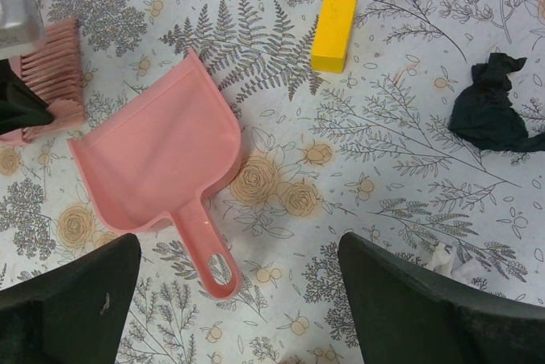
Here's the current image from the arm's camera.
### If the yellow holed block seen at (x=336, y=19) and the pink dustpan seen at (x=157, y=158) exchange spots in this image, where does the yellow holed block seen at (x=336, y=19) sit relative to the pink dustpan, right or left?
Left

### Numbering the items starting from the image's right edge, which gets number 1, the pink dustpan or the yellow holed block seen at (x=336, y=19)?
The yellow holed block

### Sorting the yellow holed block seen at (x=336, y=19) and the pink dustpan by pixel row counted from the top, largest first, which ends up first in the list: the yellow holed block seen at (x=336, y=19) or the pink dustpan?
The pink dustpan

